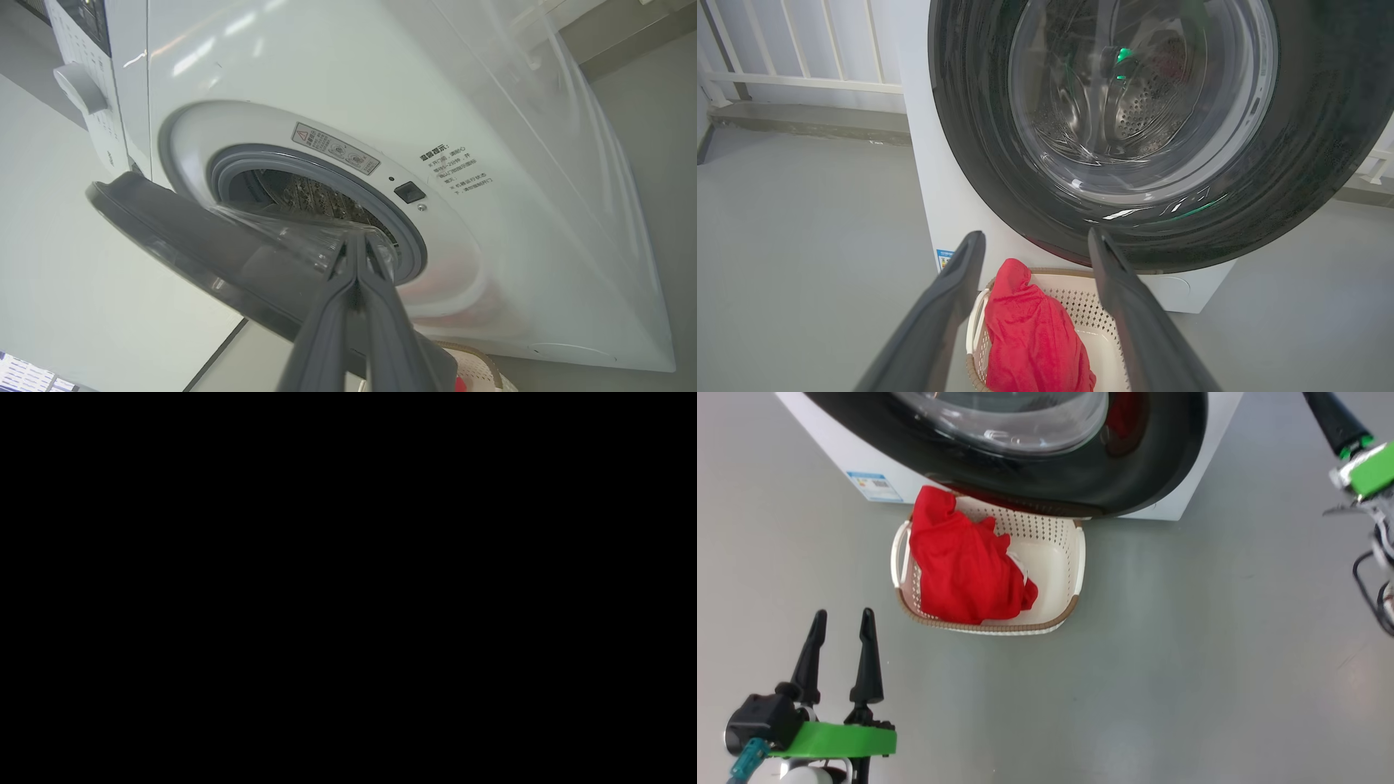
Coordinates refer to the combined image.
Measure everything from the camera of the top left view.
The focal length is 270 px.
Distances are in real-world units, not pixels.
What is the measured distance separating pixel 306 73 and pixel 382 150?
7.1 cm

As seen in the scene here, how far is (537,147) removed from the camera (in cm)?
17.8

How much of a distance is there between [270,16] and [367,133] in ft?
0.284

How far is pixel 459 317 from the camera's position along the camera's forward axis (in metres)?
0.412

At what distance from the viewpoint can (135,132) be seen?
30.9 cm

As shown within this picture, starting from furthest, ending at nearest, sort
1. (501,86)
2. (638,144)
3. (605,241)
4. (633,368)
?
1. (638,144)
2. (633,368)
3. (605,241)
4. (501,86)

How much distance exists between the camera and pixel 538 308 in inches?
11.73

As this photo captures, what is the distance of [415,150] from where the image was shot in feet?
0.584

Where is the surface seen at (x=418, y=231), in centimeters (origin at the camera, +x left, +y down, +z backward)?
(-7.9, 4.0, -29.2)

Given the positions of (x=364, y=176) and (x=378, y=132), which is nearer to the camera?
(x=378, y=132)

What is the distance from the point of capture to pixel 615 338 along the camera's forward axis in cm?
29.1

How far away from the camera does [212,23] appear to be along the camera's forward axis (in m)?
0.153

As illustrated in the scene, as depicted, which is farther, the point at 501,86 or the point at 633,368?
the point at 633,368

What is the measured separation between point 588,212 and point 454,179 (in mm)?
120

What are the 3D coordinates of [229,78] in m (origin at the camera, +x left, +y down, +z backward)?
(0.080, -0.081, -0.185)

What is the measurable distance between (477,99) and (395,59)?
52 mm

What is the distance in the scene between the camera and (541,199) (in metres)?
0.172
